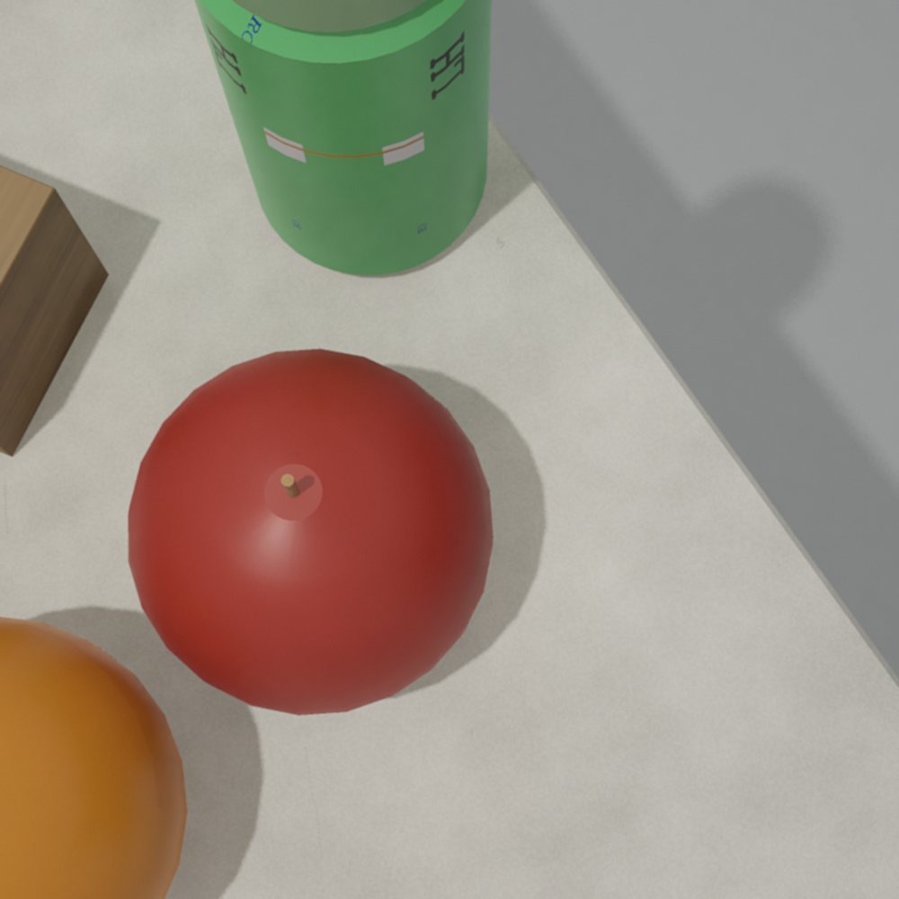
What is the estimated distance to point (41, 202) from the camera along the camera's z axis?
343mm

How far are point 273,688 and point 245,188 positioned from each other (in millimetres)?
149

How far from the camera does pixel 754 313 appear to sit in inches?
41.52

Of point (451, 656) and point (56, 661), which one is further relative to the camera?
point (451, 656)

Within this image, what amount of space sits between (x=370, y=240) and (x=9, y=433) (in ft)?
0.336

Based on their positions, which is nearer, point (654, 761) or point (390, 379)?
point (390, 379)

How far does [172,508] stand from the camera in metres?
0.310

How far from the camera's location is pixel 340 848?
0.359 meters

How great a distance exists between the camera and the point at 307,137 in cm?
31.6

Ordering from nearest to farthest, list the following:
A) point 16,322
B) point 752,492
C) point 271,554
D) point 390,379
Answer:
point 271,554
point 390,379
point 16,322
point 752,492

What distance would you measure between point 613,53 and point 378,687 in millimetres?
868

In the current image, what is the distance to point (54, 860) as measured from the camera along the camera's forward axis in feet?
0.950

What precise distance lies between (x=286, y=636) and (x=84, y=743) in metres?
0.045

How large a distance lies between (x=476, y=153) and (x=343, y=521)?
0.350ft

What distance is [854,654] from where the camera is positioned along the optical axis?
1.210ft

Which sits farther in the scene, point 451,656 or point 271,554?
point 451,656

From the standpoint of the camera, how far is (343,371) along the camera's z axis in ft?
1.056

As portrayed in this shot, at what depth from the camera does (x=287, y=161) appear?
333 mm

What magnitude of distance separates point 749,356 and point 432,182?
2.395 feet

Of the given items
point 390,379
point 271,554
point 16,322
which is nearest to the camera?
point 271,554

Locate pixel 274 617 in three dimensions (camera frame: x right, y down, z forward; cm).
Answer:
(-3.5, 3.4, 30.3)

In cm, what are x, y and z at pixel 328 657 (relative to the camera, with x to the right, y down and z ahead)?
(-2.5, 4.3, 30.8)

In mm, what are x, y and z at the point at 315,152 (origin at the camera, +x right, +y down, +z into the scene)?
(-29, -64, 323)
